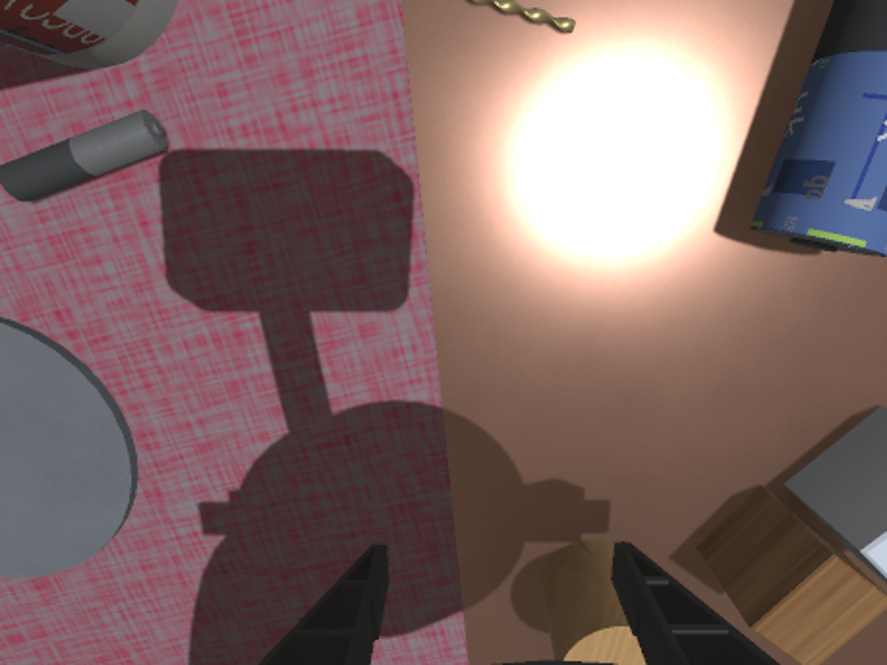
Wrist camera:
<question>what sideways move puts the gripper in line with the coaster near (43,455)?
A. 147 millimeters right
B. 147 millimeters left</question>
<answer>B</answer>
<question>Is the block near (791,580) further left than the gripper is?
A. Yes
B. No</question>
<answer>B</answer>
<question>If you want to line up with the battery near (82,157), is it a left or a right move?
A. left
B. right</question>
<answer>A</answer>
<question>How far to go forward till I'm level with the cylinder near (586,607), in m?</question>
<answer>0.011 meters</answer>
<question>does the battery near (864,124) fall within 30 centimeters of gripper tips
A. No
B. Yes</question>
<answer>B</answer>
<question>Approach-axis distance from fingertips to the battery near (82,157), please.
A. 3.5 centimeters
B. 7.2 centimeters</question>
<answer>A</answer>
